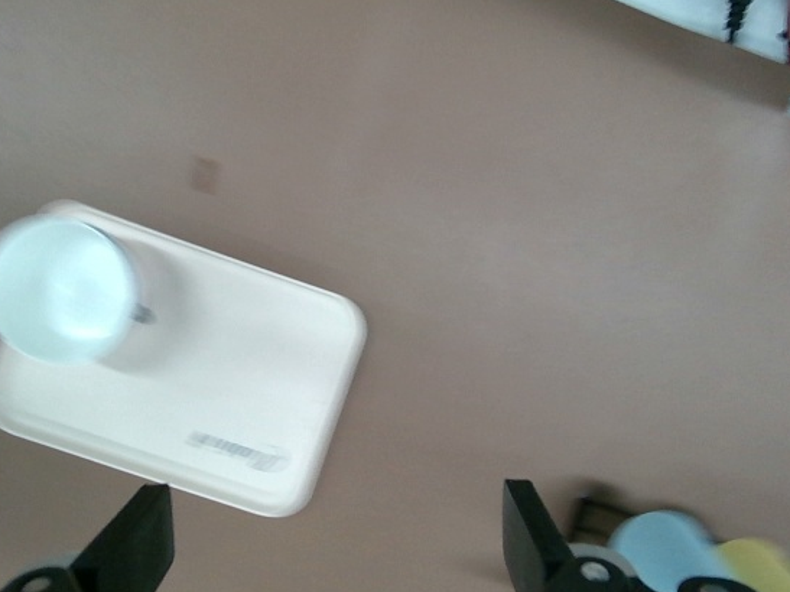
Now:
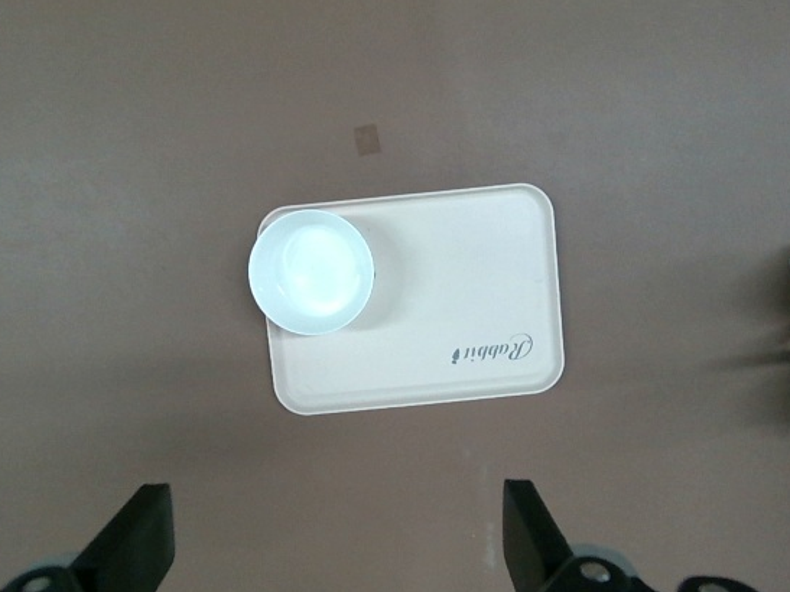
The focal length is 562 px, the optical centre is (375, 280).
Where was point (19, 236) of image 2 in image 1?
out of view
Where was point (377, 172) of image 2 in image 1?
[199, 213]
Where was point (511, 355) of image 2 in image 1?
[257, 465]
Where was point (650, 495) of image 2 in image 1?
out of view
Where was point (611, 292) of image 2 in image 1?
[387, 446]
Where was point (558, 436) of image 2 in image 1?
[267, 569]
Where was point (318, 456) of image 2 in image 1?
[2, 482]
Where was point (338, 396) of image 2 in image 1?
[52, 427]
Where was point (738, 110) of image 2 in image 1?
[594, 321]
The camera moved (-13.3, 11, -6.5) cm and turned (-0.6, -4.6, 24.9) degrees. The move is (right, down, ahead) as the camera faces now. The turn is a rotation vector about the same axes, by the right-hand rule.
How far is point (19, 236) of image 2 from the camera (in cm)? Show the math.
Match in image 1: out of view, so can't triangulate
Depth ≈ 58.7 cm
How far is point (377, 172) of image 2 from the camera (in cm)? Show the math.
Match in image 1: (199, 213)
Lens distortion: small
Corrected for the turn = (199, 213) rotated by (0.6, 4.6, -24.9) degrees = (233, 278)
Shift in x = 233 − 377 = -144 px
Pixels from centre = 233 − 375 = -142 px
Depth = (focal length × move right − pixels from centre × move ahead) / shift = (562 × (-13.3) − (-142) × (-6.5)) / (-144) = (-7474.6 − 923) / (-144) = -8397.6 / (-144) = 58.3 cm
